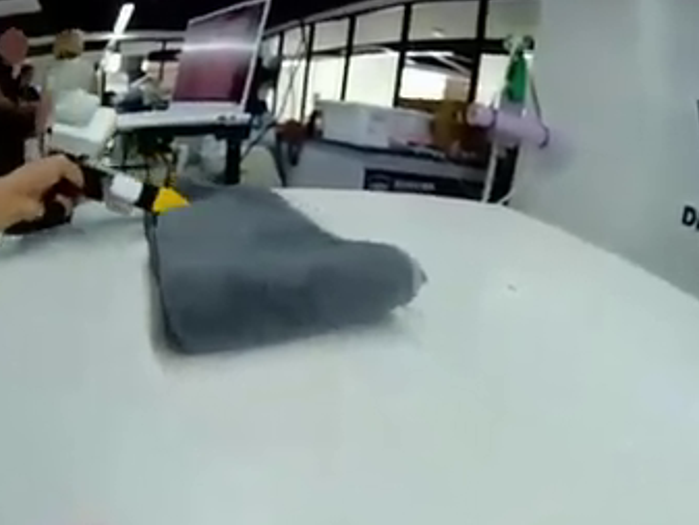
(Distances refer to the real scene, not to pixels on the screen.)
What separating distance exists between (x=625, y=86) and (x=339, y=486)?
2.825 metres

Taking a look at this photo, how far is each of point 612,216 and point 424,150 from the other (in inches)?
47.38

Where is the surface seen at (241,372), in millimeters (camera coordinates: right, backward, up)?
(-61, -237, -62)

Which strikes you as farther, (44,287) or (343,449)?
(44,287)

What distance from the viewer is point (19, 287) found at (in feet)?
0.974

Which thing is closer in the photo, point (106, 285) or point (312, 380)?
point (312, 380)

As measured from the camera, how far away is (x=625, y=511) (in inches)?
6.70

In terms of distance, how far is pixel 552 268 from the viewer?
59.9 centimetres

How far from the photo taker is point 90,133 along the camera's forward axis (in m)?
0.393

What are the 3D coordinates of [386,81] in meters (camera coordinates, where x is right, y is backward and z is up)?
(0.461, -4.675, 2.056)

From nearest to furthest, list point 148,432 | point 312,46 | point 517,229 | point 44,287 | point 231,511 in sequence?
point 231,511
point 148,432
point 44,287
point 517,229
point 312,46

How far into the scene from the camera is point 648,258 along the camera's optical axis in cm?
215.0

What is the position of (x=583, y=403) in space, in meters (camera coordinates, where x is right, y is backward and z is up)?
(0.167, -0.264, -0.088)

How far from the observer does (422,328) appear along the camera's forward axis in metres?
0.330

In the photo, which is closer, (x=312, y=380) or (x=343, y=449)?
(x=343, y=449)

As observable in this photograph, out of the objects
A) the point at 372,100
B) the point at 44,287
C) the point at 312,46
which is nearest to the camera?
the point at 44,287

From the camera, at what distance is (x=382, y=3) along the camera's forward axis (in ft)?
14.020

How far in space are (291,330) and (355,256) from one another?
6.9 centimetres

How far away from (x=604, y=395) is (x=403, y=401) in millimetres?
170

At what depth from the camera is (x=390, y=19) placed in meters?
4.459

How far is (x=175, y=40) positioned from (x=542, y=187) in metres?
5.433

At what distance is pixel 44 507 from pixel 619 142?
285.2 centimetres

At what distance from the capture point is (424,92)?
423.2 centimetres
